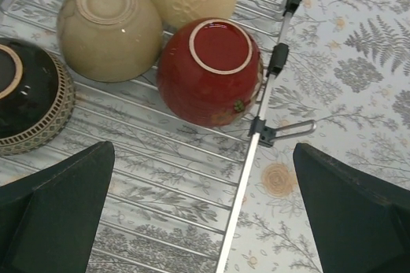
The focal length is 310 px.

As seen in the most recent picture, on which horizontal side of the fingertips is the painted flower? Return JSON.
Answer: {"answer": "right"}
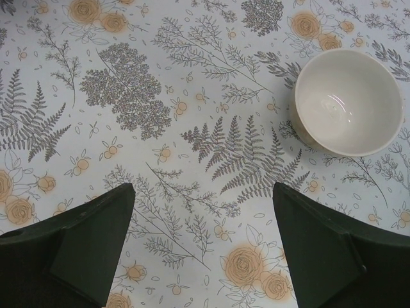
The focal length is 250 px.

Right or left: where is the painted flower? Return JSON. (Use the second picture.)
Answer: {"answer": "left"}
